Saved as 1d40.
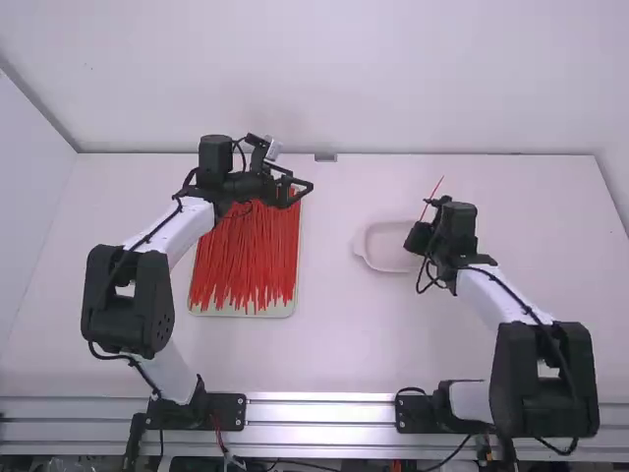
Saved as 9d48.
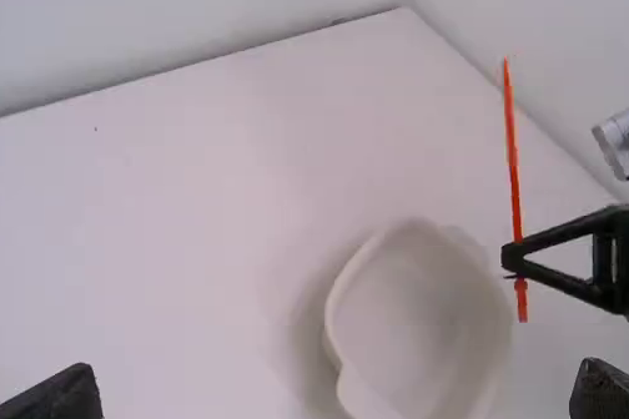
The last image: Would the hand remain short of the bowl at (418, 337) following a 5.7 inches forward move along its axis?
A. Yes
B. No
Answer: A
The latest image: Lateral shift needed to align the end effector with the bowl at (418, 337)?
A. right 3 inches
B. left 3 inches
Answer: A
